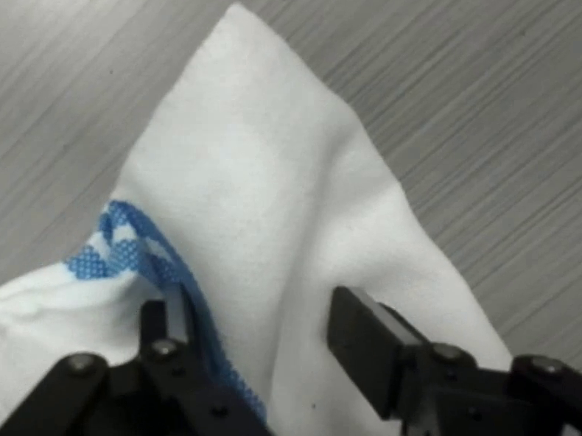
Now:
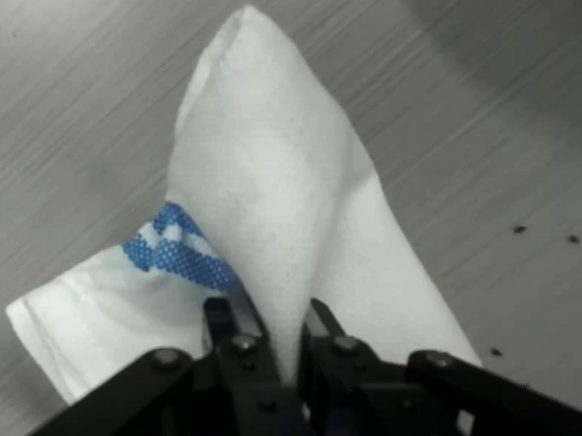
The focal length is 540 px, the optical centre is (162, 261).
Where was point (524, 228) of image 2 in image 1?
out of view
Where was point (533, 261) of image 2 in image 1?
out of view
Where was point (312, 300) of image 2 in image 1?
moved
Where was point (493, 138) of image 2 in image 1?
out of view
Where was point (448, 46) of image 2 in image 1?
out of view
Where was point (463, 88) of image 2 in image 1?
out of view
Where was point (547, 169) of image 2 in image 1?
out of view
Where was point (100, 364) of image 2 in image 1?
out of view
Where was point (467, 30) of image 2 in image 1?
out of view
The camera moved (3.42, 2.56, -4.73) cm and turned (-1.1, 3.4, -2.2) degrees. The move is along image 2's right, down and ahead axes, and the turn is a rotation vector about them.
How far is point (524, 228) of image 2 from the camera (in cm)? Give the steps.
In image 1: out of view, so can't triangulate
Depth by eye ~ 22.0 cm
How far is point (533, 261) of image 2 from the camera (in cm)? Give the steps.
In image 1: out of view, so can't triangulate
Depth by eye ~ 22.3 cm
